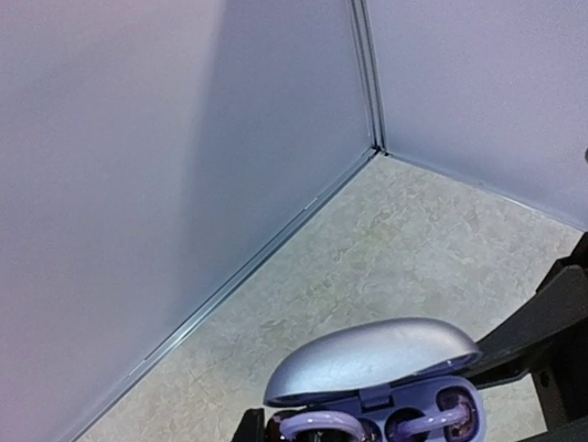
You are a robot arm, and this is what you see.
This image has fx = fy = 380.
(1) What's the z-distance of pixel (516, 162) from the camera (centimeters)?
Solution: 72.3 cm
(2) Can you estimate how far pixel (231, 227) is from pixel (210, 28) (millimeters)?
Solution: 368 mm
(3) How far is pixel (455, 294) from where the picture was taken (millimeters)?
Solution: 611 mm
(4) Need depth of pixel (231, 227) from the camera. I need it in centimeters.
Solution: 71.9 cm
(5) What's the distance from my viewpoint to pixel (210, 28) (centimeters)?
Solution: 53.2 cm
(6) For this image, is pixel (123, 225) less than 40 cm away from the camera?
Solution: no
